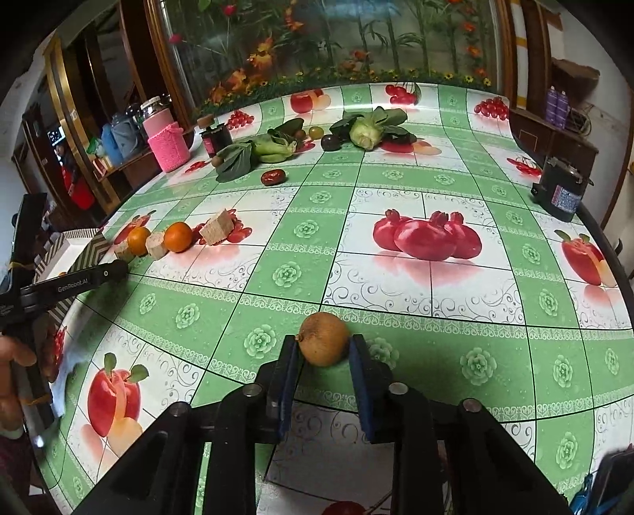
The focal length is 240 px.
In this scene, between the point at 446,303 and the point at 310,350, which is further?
the point at 446,303

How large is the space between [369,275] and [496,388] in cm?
10.7

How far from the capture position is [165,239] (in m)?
0.206

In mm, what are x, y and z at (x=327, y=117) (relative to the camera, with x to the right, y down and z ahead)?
(18, -337, 420)

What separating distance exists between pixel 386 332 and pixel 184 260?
0.190 metres

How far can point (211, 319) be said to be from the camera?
158mm

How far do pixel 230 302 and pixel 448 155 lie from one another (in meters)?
0.321

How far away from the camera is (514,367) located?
99 mm

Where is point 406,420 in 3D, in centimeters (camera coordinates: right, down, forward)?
(2.6, 4.1, 6.1)

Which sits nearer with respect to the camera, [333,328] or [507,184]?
[333,328]

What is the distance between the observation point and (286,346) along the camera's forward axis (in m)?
0.109

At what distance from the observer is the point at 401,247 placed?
0.171 m

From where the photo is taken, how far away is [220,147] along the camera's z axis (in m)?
0.402

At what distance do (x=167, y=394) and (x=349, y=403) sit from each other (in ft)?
0.373

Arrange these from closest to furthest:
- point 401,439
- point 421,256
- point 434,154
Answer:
1. point 401,439
2. point 421,256
3. point 434,154

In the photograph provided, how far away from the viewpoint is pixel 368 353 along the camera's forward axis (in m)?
0.101

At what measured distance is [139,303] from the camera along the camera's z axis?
183 mm

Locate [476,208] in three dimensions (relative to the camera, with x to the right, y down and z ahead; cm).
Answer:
(14.9, -7.0, 18.9)

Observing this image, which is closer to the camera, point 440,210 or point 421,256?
point 421,256

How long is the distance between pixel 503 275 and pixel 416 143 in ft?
0.858

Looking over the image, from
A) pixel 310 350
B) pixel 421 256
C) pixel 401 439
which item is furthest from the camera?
pixel 421 256

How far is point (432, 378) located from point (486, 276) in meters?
0.085

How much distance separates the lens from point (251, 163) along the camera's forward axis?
1.005 feet
